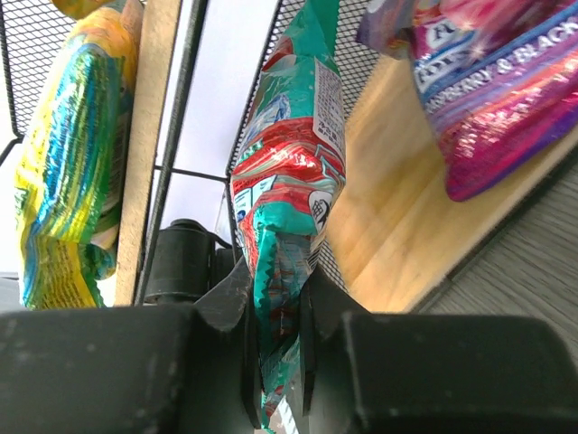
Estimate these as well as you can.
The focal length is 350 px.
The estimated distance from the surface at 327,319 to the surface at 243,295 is 2.6 centimeters.
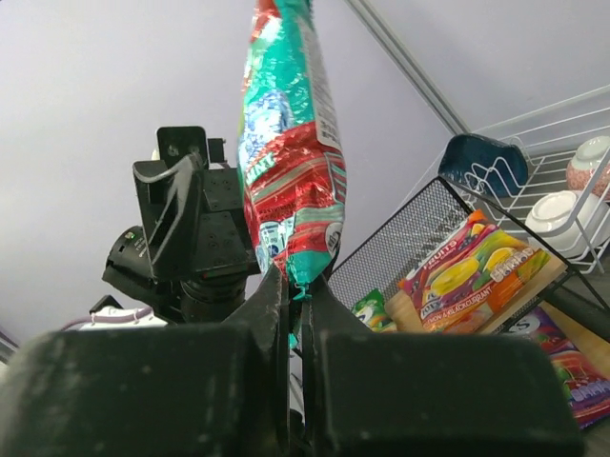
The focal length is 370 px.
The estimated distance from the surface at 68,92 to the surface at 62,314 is 43.4 centimeters.
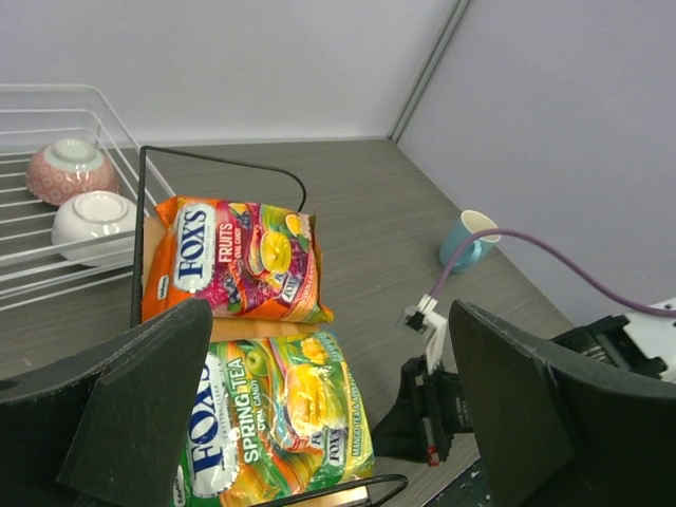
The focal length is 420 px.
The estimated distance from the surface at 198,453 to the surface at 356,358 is 34.8 centimeters.
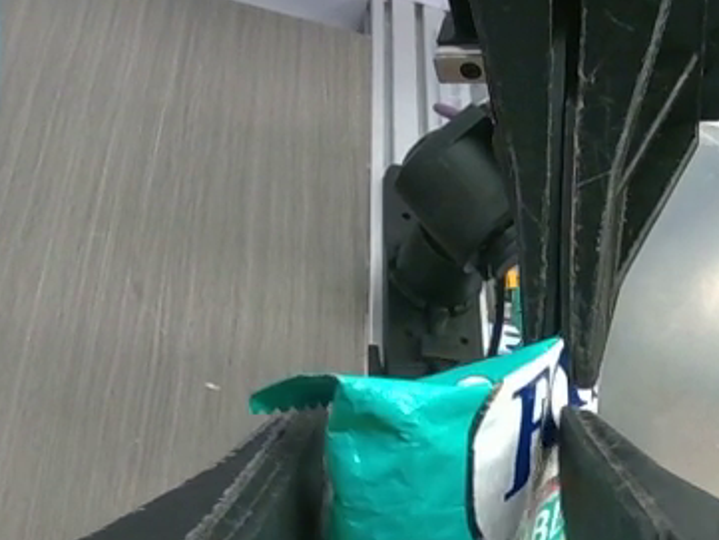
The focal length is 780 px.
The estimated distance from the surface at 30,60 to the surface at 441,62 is 45.7 centimeters.
